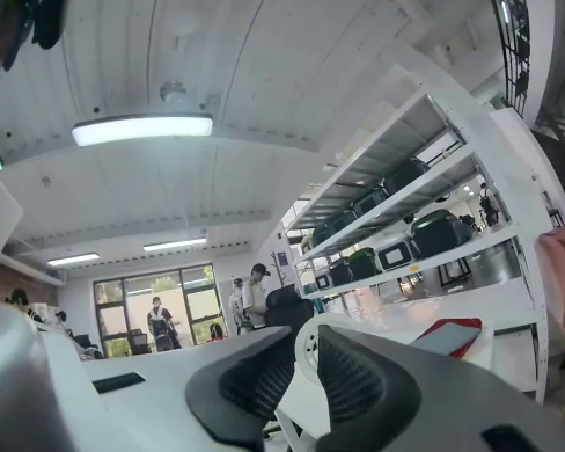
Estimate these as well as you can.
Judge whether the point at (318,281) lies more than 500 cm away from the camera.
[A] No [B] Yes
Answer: [A]
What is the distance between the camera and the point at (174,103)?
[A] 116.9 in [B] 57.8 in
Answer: [B]
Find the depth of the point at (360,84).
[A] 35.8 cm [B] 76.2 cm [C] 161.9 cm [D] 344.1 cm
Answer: [C]
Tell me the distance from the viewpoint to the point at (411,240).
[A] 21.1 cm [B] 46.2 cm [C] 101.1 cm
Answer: [C]
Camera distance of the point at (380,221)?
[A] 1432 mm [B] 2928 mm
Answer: [A]
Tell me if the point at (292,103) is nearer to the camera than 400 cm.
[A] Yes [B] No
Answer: [A]
